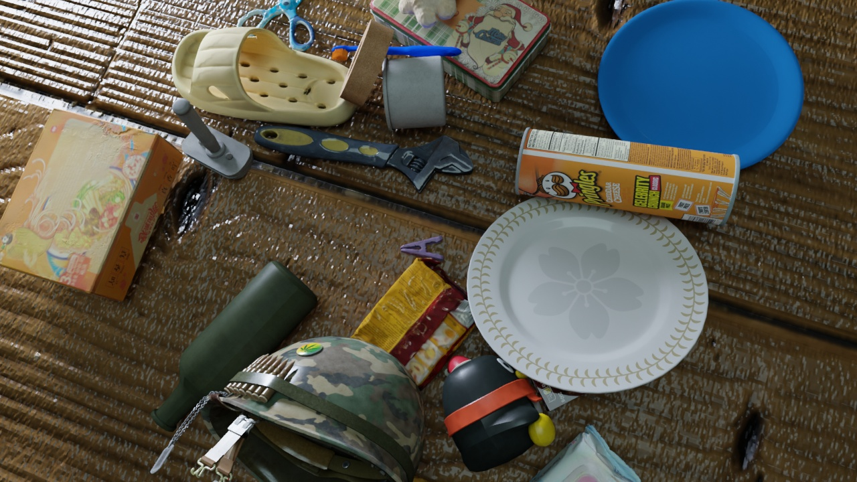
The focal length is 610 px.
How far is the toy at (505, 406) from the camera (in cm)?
61.1
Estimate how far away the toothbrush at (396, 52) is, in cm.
74.7
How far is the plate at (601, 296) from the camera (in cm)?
64.5
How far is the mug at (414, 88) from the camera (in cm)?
72.9
